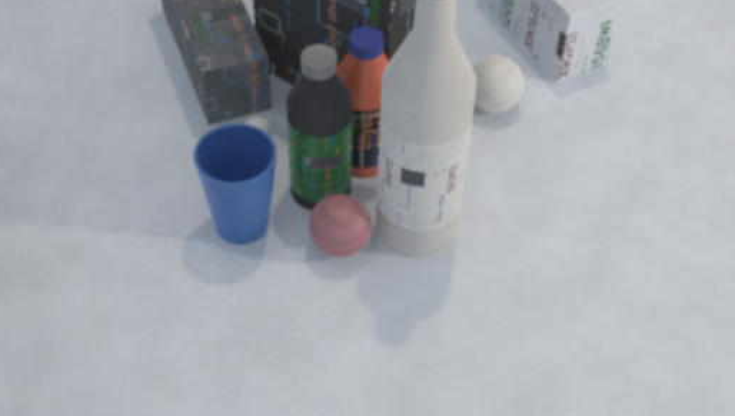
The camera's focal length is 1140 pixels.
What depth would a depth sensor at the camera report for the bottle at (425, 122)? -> 90.4 centimetres.
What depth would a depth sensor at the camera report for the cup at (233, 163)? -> 103.8 centimetres.
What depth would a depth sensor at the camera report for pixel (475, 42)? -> 122.8 centimetres.
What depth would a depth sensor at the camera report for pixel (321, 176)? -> 103.3 centimetres.
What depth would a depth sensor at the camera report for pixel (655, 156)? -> 112.6 centimetres.
